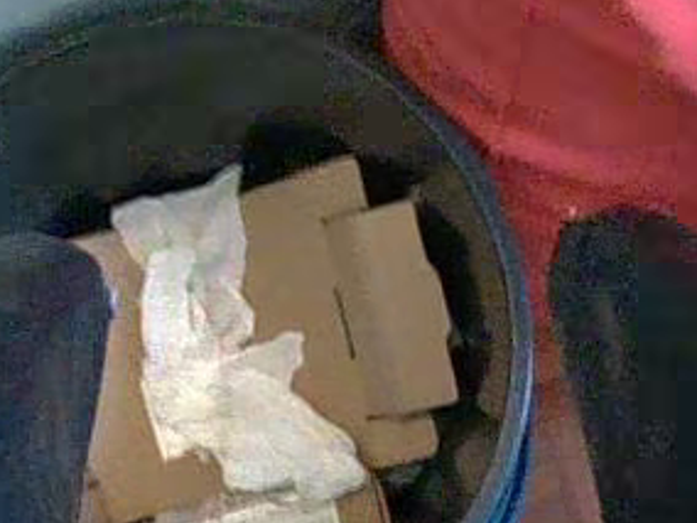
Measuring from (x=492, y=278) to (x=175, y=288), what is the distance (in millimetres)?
190

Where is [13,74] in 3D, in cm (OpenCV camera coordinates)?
(-13.9, -7.6, 41.3)

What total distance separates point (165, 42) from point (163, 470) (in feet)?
0.74

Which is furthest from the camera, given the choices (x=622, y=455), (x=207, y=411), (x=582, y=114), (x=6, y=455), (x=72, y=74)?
(x=207, y=411)

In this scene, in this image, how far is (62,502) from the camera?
7.7 centimetres

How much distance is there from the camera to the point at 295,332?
0.52 metres

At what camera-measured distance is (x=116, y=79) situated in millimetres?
447

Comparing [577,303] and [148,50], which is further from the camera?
[148,50]

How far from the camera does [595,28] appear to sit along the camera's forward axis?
12.38 inches

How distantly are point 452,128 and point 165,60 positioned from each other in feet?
0.43

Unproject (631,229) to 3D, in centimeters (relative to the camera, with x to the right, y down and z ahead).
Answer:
(2.6, -0.3, 9.2)

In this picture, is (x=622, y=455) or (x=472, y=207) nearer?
(x=622, y=455)

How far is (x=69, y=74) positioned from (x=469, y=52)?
0.18m

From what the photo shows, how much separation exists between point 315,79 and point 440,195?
7.4 cm

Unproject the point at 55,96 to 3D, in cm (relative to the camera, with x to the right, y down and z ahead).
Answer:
(-13.0, -7.1, 43.9)

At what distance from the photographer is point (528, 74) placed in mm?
349

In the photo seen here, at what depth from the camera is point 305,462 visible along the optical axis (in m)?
0.51

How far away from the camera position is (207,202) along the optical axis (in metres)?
0.54

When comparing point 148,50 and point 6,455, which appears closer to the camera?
point 6,455

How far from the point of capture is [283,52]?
0.43 m

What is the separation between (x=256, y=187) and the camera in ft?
1.72

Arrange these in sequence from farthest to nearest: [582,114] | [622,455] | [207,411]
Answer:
[207,411]
[582,114]
[622,455]

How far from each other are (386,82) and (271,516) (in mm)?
232
